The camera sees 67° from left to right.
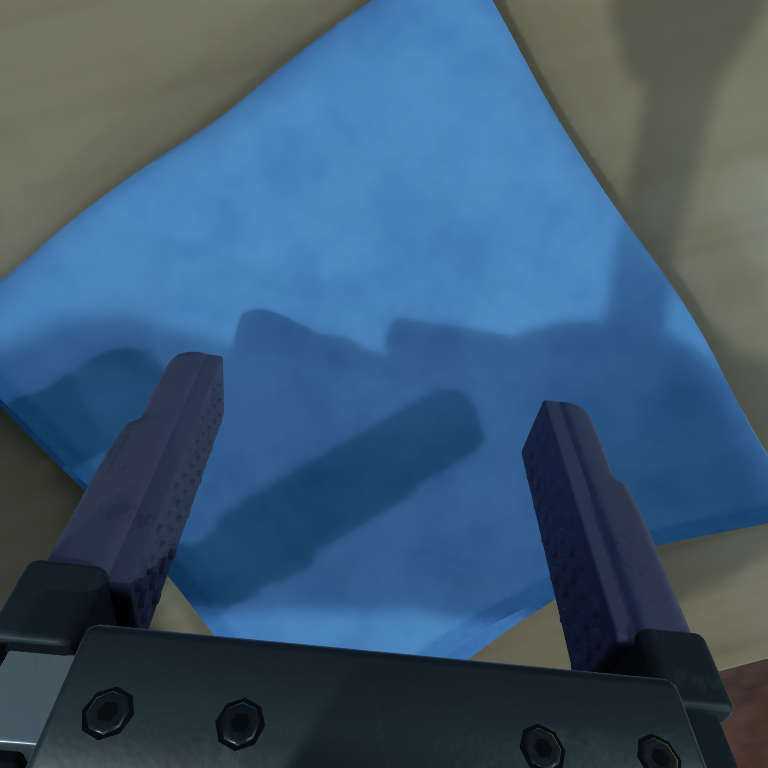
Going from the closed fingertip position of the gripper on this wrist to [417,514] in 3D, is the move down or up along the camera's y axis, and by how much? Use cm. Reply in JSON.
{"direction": "down", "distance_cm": 3.0}

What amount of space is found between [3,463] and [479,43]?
6.28 inches

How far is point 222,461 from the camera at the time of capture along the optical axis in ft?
0.494

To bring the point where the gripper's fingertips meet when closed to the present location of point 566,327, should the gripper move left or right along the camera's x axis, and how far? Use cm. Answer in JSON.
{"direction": "right", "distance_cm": 4.5}

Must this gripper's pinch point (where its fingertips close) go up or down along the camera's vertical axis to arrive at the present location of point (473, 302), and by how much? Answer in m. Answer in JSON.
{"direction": "up", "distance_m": 0.025}

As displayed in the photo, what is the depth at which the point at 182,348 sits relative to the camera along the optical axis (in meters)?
0.144

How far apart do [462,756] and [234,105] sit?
14.1 centimetres

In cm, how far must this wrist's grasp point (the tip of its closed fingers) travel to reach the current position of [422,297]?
3.1

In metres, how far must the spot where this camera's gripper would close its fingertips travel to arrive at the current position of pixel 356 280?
0.033

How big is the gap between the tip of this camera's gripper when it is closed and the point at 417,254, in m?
0.039

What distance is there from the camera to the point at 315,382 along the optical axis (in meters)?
0.147

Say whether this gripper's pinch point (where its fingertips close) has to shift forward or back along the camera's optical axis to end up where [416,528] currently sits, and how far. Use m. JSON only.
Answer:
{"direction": "forward", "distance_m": 0.027}

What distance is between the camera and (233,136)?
128 mm

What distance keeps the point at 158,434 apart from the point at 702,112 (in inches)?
5.89

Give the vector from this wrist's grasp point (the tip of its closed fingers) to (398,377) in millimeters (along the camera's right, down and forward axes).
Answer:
(4, -7, 18)

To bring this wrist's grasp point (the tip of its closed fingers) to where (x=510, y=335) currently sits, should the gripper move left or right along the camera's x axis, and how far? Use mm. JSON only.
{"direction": "right", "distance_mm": 32}

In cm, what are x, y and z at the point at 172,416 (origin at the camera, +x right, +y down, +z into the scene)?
(-3.8, 0.6, 10.5)

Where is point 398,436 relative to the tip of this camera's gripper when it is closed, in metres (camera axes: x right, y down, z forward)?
(0.004, 0.009, 0.021)

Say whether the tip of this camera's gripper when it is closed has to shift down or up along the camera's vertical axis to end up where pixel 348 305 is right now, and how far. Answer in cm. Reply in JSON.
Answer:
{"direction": "up", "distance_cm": 2.4}

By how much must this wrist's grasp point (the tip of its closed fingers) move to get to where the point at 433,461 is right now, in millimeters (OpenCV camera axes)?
(14, 15, 23)
